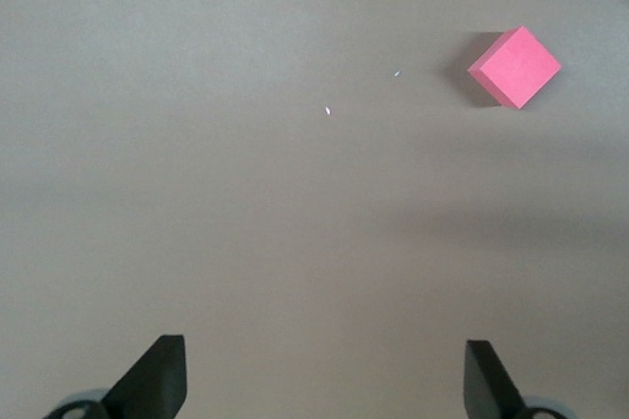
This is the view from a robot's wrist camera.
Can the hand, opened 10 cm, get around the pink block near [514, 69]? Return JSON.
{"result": true}
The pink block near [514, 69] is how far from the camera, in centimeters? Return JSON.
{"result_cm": 48.7}
